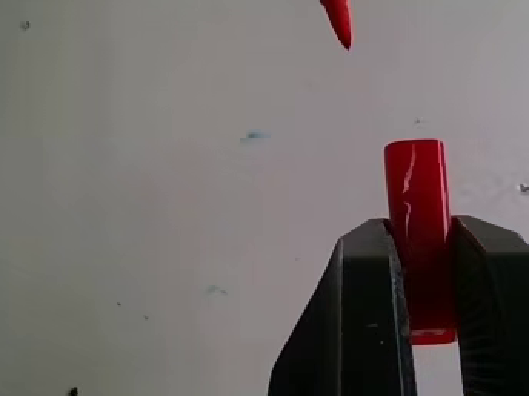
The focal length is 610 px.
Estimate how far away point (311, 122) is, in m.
0.165
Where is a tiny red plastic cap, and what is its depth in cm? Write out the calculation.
Position in the image: (415, 161)
Edge pixels: (413, 140), (429, 343)
Span in pixels = √((429 - 413)² + (343 - 140)²) = 204 px
Real span ≈ 3.3 cm
Depth = focal length · real span / span in pixels = 610 · 3.3 / 204 = 9.9 cm
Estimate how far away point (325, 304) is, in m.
0.073
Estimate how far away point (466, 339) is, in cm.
8.3
